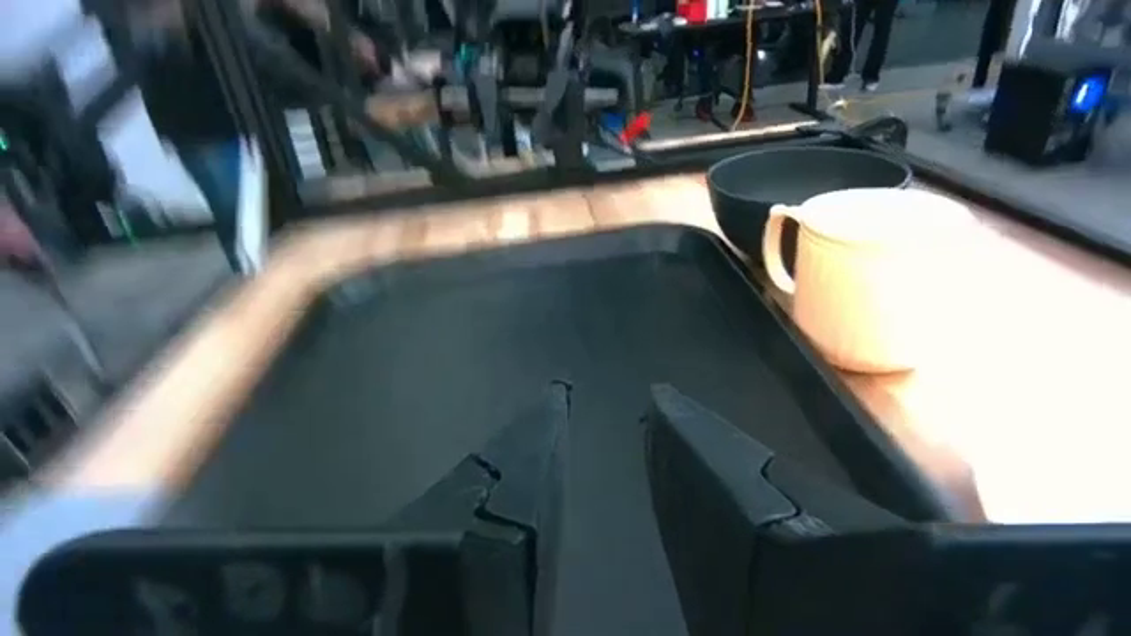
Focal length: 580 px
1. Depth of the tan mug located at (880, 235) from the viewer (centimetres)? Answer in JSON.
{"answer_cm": 31}
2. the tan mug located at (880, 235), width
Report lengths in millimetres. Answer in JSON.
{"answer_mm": 117}
